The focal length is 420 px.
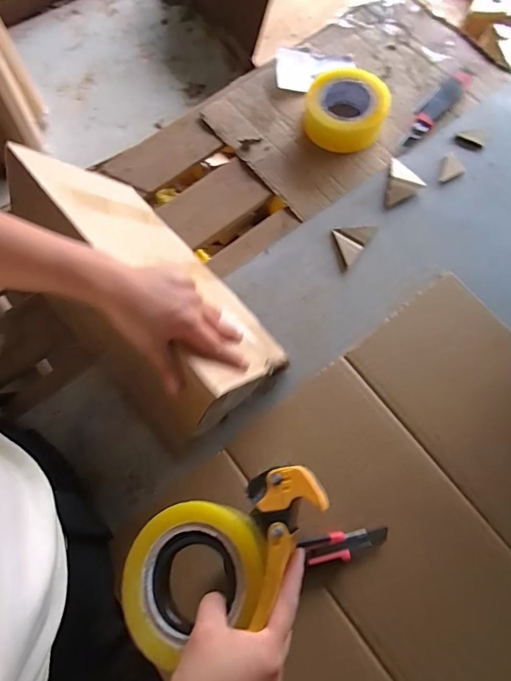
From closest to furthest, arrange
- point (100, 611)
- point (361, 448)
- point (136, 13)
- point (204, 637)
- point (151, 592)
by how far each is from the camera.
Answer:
point (204, 637)
point (151, 592)
point (100, 611)
point (361, 448)
point (136, 13)

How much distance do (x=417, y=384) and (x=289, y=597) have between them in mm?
325

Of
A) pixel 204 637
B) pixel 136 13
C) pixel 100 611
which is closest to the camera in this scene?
pixel 204 637

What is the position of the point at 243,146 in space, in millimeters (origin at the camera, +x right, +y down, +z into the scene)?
(-19, -308, 658)

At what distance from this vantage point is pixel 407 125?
0.659m

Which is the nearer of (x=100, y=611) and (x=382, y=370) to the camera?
(x=100, y=611)

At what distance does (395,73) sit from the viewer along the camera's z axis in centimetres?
69.3

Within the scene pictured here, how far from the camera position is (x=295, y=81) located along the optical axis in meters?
0.684

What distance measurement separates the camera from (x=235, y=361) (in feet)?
1.336

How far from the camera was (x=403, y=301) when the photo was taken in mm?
567

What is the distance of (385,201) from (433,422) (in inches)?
12.76

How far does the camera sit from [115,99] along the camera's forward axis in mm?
1101

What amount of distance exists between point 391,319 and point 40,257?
0.425 m

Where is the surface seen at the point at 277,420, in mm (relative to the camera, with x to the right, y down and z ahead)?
(28, 103, 535)

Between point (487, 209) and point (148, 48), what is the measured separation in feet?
3.428

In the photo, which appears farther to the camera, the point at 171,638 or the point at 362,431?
the point at 362,431

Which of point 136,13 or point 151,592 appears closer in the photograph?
point 151,592

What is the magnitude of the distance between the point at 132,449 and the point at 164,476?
52mm

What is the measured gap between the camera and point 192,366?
369mm

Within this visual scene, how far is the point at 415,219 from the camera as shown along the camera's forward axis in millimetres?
622

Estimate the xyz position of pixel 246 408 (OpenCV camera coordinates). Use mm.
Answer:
(-12, 87, 537)

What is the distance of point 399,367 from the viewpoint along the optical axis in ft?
1.798

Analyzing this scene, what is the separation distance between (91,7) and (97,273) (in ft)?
4.240
